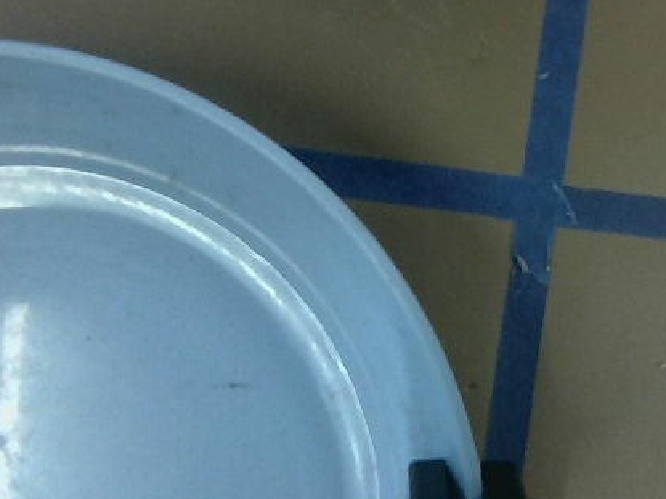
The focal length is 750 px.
**Question:** Let me know the depth of point <331, 255>. Roughly is fine. Use a full sentence.
**Answer:** Relative to the camera, point <331, 255> sits at a depth of 179 millimetres.

**Question:** Let me know the depth of point <10, 466>. Roughly is fine. Use a full sentence.
**Answer:** Relative to the camera, point <10, 466> sits at a depth of 180 millimetres.

**Question:** Let me know the depth of point <562, 243>. Roughly is fine. Use a full sentence.
**Answer:** Relative to the camera, point <562, 243> sits at a depth of 172 millimetres.

**Question:** Let me know the depth of point <20, 177>. Roughly is fine. Use a full sentence.
**Answer:** Relative to the camera, point <20, 177> sits at a depth of 183 millimetres.

**Question:** Let me know the depth of point <64, 496>. Roughly is fine. Use a full sentence.
**Answer:** Relative to the camera, point <64, 496> sits at a depth of 182 millimetres.

**Question:** Let me know the depth of point <530, 483>. Roughly is fine. Use a full sentence.
**Answer:** Relative to the camera, point <530, 483> sits at a depth of 176 millimetres.

**Question:** What's the camera depth reading for point <609, 101>? Roughly is fine. Use a full sentence.
**Answer:** From the look of it, point <609, 101> is 169 millimetres from the camera.

**Question:** From point <562, 243>, how far is point <530, 483>? Roughly is fine. Tell me briefly.
**Answer:** The distance separating point <562, 243> and point <530, 483> is roughly 58 millimetres.

